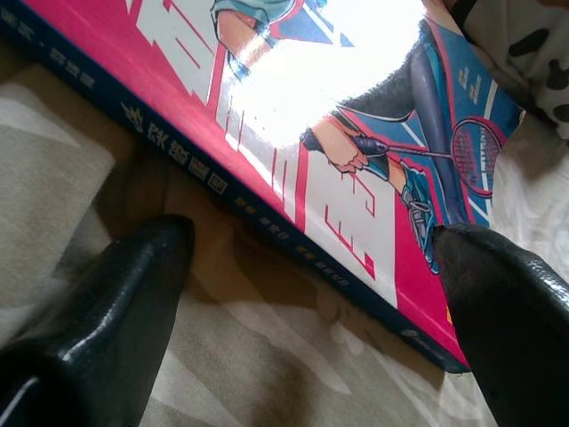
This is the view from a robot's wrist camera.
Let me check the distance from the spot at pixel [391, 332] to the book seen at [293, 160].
~0.070 m

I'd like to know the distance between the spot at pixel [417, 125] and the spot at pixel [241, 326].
~0.105 m

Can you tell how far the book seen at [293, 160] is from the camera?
~0.099 m

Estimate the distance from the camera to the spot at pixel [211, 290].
~0.095 m

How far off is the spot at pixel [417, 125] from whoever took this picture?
~0.144 m

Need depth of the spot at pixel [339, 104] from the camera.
~0.119 m

